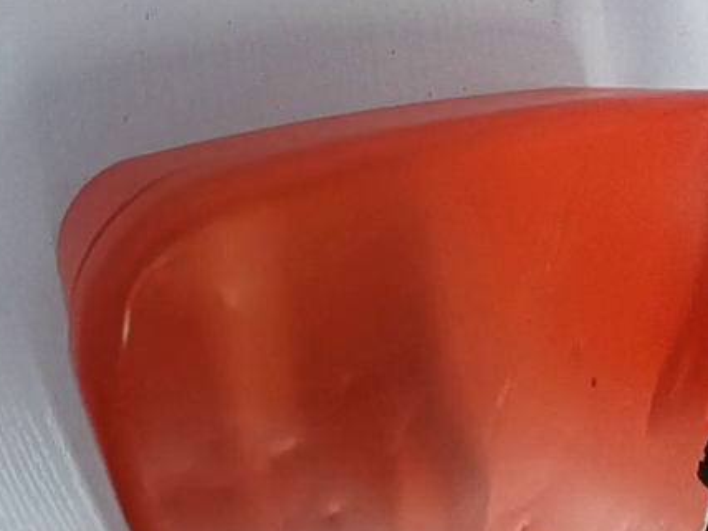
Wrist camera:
From this vantage point, how far off is the spot at (x=192, y=346) (mm)? Digits only. Answer: 64
Of the spot at (x=318, y=510) and the spot at (x=677, y=32), which sits deeper in the scene? Answer: spot at (x=677, y=32)
The spot at (x=225, y=239) vs the spot at (x=65, y=143): is the first one farther from the camera? Write 1 for yes and 0 for no. Answer: 0
The spot at (x=703, y=313) and the spot at (x=311, y=283): which is further from the camera? Answer: spot at (x=703, y=313)
Now find how far the spot at (x=65, y=143) is from the spot at (x=192, y=346). [mm] Digits only. Answer: 67
